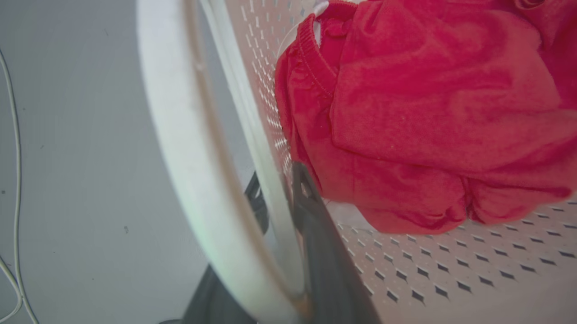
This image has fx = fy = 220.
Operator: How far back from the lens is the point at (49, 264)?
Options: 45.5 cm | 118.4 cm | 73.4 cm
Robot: 45.5 cm
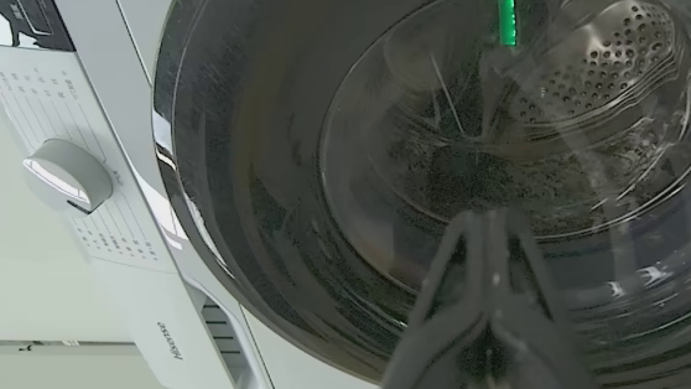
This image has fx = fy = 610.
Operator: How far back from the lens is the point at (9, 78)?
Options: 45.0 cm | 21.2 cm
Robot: 45.0 cm
